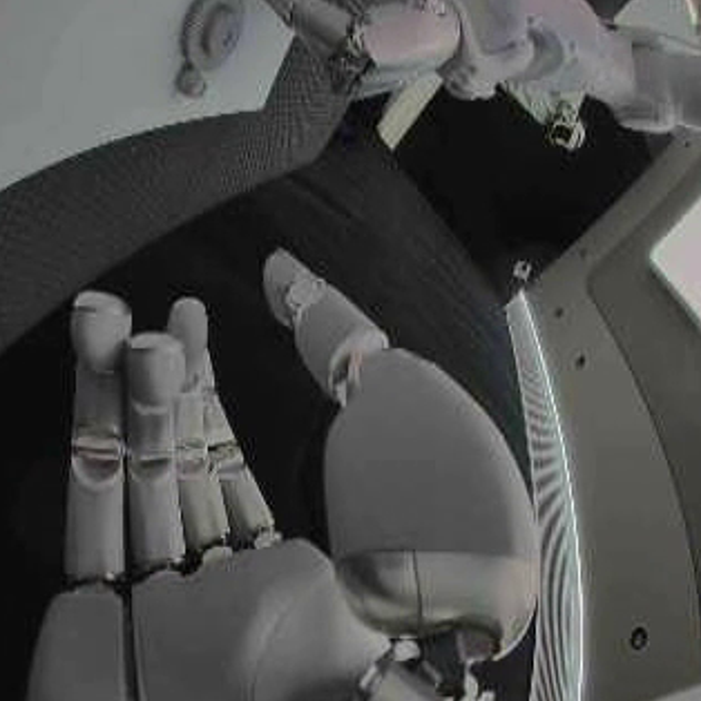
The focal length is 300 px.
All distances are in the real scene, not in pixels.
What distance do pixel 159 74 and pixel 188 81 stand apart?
0.024m

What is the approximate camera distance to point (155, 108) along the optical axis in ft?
0.577

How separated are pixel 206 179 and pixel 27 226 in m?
0.233

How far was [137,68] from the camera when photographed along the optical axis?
0.443ft

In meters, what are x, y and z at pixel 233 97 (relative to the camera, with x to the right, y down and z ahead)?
(-0.112, -0.219, 0.260)

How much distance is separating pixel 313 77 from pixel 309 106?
64 millimetres

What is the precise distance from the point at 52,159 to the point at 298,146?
48.6 centimetres

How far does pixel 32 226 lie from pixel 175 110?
14.2cm

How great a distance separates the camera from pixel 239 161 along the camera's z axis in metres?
0.379

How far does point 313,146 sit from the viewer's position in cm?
62.0

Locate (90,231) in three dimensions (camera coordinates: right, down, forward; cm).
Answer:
(-22.2, -9.0, 19.0)

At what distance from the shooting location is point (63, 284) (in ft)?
0.615

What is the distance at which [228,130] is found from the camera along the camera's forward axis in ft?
0.989

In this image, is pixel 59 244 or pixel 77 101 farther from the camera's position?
pixel 59 244

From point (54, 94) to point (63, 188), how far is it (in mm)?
68

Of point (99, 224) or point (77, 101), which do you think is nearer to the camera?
point (77, 101)

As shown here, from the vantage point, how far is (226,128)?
0.961 ft

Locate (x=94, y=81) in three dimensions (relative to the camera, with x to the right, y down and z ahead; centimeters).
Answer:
(-14.7, -14.0, 11.2)

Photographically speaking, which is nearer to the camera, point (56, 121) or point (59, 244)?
point (56, 121)

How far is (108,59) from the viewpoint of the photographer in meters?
0.111

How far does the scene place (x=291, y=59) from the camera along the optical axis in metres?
0.304
